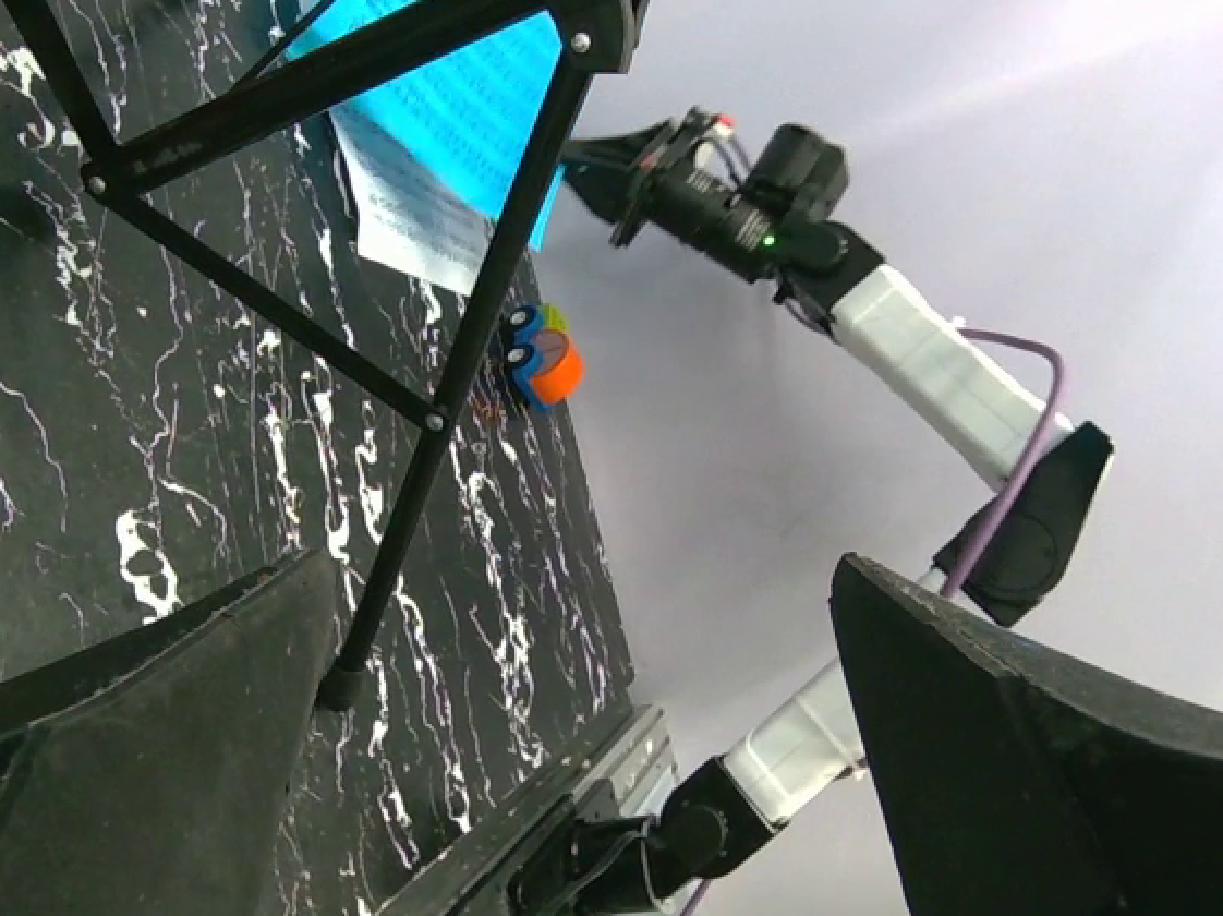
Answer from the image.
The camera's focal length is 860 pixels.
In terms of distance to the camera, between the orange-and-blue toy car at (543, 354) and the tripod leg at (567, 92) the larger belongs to the orange-and-blue toy car.
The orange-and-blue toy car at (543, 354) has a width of 2.3 inches.
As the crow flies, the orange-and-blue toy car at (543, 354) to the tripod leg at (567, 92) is 18.1 inches.
